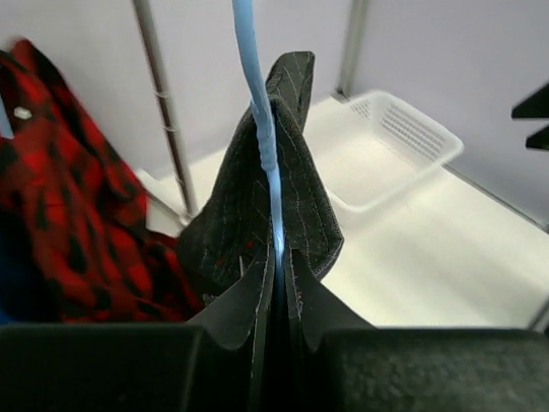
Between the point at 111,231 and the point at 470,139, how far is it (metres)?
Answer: Straight line: 0.82 metres.
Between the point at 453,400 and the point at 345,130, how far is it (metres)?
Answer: Straight line: 0.96 metres.
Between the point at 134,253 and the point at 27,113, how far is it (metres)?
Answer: Straight line: 0.26 metres.
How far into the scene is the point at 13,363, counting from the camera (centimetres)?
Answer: It's roughly 3 centimetres from the lens.
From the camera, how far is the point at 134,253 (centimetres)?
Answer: I'd estimate 62 centimetres.
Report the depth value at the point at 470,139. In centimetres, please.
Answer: About 93 centimetres.
